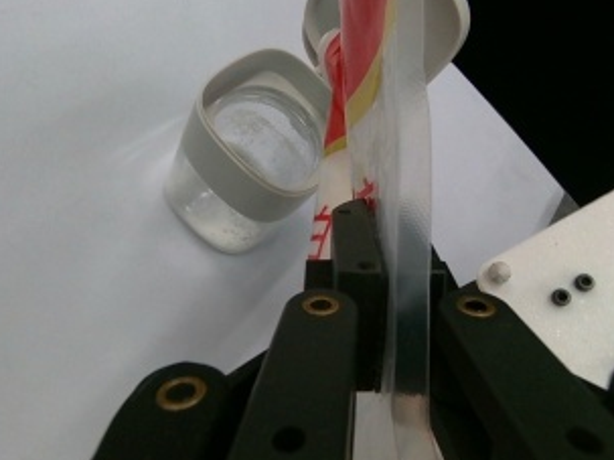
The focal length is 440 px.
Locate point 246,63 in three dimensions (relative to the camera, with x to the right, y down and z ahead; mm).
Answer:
(-30, -84, 223)

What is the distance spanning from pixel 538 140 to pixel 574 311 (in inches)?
51.44

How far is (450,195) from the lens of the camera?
0.395m

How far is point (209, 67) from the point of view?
0.334 meters

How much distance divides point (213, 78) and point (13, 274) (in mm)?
151

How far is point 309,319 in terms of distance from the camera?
0.072 meters

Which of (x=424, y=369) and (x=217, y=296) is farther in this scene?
(x=217, y=296)

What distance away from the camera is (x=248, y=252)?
11.73 inches

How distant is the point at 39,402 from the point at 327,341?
22.2 cm

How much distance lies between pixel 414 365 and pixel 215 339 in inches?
8.45

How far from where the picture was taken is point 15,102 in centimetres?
26.8

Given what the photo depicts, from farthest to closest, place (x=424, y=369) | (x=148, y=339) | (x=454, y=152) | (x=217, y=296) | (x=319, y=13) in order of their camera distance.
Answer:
(x=454, y=152), (x=217, y=296), (x=148, y=339), (x=319, y=13), (x=424, y=369)

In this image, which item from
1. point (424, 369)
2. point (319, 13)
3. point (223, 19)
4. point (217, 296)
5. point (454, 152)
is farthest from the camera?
point (454, 152)

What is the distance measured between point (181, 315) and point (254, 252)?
0.063 m

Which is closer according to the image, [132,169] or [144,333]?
[144,333]

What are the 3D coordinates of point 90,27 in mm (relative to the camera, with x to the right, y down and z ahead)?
(-147, -138, 304)

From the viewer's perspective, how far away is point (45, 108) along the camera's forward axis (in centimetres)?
27.4

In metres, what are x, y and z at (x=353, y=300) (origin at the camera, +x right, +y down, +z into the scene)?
(0.008, 0.012, 0.076)

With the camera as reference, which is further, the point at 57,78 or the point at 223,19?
the point at 223,19

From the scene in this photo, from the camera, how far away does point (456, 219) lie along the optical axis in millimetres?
389

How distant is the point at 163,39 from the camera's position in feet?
1.066

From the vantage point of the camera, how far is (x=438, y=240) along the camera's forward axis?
0.372 metres
